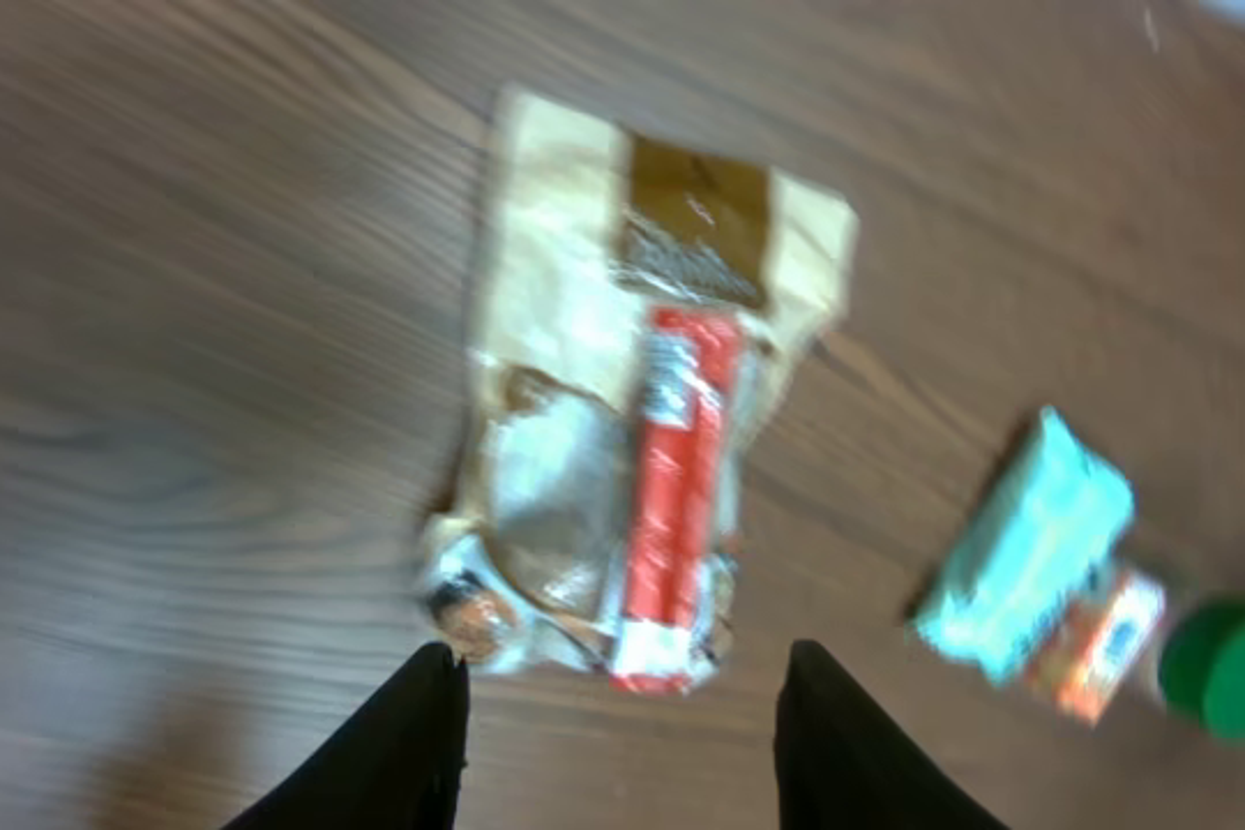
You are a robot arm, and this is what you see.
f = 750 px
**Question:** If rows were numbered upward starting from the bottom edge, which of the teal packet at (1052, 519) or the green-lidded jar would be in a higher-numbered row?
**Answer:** the teal packet

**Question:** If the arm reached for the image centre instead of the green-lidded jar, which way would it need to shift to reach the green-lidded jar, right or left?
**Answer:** right

